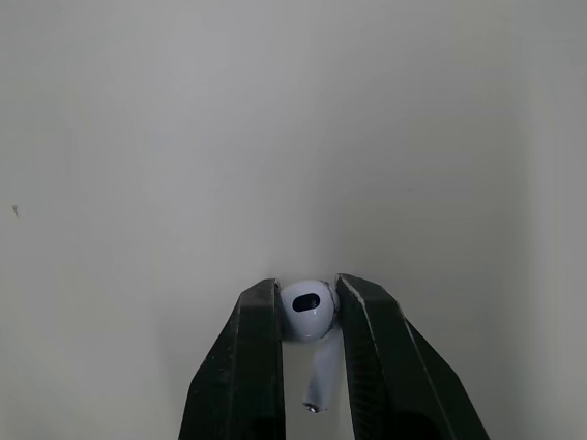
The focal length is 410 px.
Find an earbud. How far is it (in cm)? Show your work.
Position in the image: (310, 300)
Endpoints: (307, 280), (313, 340)
Span in the image = sqrt((313 - 307)^2 + (340 - 280)^2) = 60 px
True span: about 1.4 cm
Distance from the camera = focal length * true span / span in the image = 410 * 1.4 / 60 = 9.6 cm
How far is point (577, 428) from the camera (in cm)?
10.4
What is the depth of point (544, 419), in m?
0.104
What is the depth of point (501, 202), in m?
0.098
